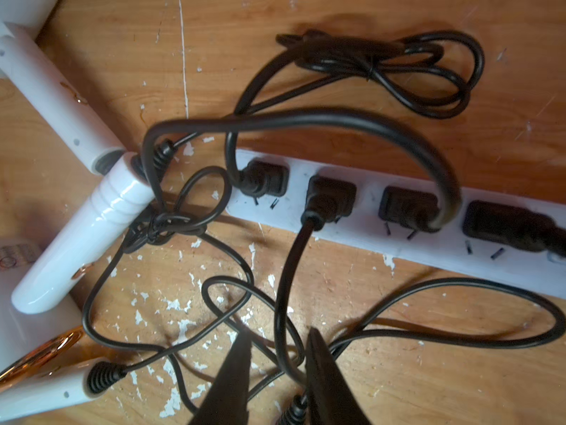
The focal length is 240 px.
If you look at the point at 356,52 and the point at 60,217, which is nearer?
the point at 356,52

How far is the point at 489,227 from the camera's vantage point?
0.12 meters

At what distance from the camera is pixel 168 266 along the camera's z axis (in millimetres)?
218

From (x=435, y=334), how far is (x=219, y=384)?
163 mm

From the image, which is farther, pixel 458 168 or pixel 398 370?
pixel 398 370

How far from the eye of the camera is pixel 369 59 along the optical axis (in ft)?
0.48

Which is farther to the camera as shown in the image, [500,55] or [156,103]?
[156,103]

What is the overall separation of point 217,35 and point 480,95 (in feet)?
0.62

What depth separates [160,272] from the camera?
222 mm

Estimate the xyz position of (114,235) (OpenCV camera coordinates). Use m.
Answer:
(-0.134, 0.017, 0.187)

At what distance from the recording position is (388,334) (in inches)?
6.79

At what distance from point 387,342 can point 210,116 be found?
0.21 metres

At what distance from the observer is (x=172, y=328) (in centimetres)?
22.5

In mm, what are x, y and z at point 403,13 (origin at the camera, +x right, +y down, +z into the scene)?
(78, -119, 151)

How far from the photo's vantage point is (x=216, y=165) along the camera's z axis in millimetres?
195

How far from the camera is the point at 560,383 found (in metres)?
0.15

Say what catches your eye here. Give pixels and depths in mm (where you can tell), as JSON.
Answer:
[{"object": "strip", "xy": [438, 254], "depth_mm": 144}, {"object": "black cord", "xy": [285, 279]}, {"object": "plug", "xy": [331, 199], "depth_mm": 135}, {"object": "copper dryer", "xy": [94, 228], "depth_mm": 178}]
